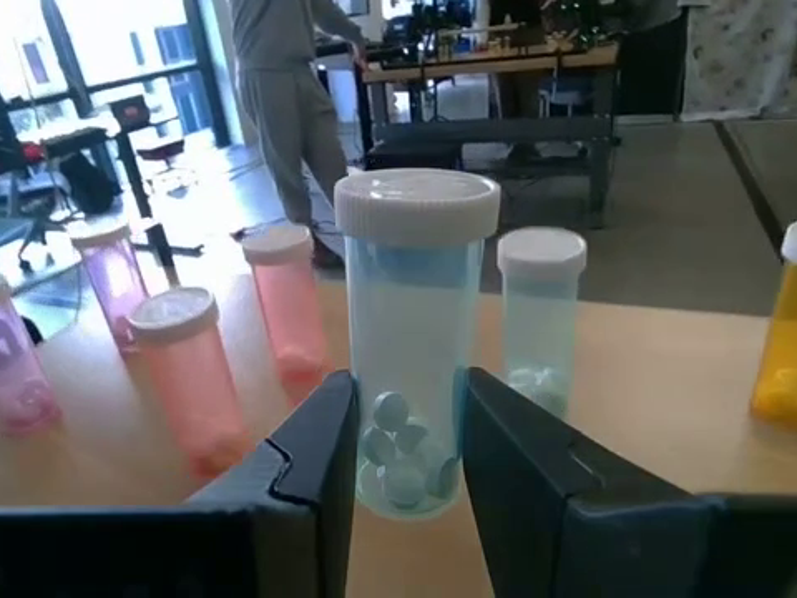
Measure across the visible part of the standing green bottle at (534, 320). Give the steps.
Real size: about 2.3 cm
Endpoints: (502, 317), (574, 325)
Size in pixels = sqrt((574 - 502)^2 + (325 - 317)^2) = 72 px
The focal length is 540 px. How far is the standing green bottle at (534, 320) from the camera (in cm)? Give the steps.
Distance from the camera = focal length * real size / size in pixels = 540 * 2.3 / 72 = 17.2 cm
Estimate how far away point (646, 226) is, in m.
2.839
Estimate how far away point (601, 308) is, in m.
0.249
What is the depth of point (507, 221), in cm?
313.0
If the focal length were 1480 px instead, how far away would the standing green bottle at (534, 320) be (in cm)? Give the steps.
Distance from the camera = focal length * real size / size in pixels = 1480 * 2.3 / 72 = 47.3 cm
